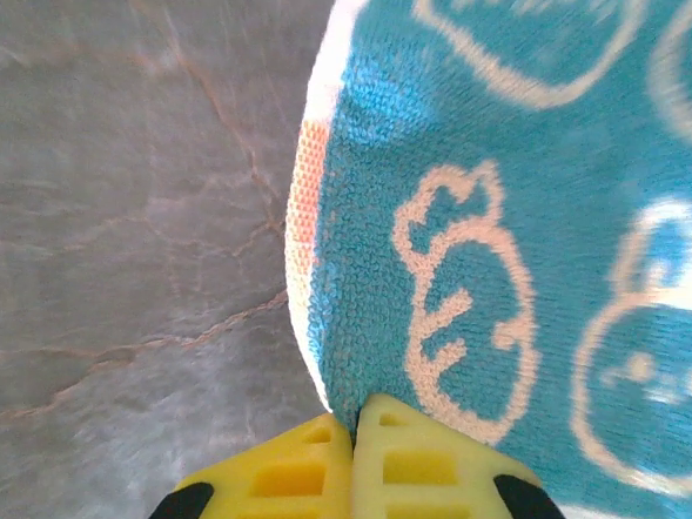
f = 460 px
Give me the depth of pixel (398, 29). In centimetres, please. 10 cm.
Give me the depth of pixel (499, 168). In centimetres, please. 11 cm.
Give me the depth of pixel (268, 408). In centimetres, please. 13 cm.
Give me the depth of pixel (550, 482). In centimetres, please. 11 cm.
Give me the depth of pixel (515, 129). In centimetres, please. 11 cm.
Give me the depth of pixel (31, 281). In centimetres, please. 12 cm.
